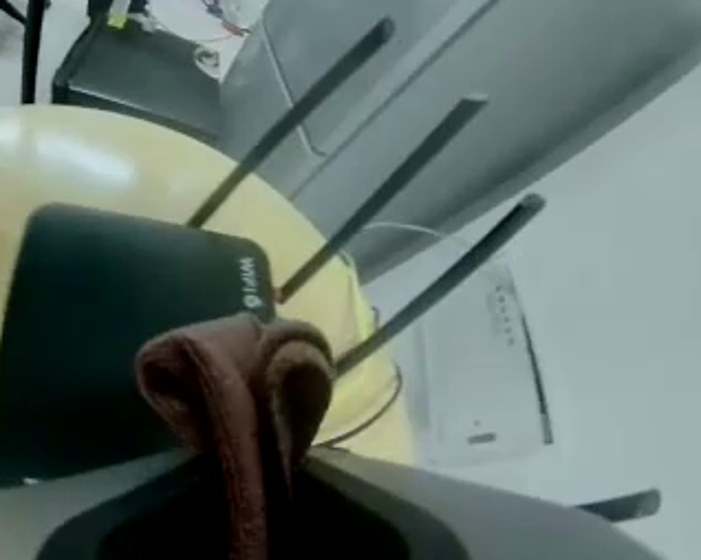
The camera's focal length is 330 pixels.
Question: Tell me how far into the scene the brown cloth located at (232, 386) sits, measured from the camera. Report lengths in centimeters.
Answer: 8.3

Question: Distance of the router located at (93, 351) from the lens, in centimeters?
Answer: 13.6

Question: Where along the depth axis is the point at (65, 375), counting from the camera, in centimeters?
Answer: 12.1

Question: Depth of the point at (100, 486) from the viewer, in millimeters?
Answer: 53

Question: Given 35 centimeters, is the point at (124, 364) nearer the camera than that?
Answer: yes

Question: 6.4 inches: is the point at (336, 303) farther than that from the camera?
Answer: yes

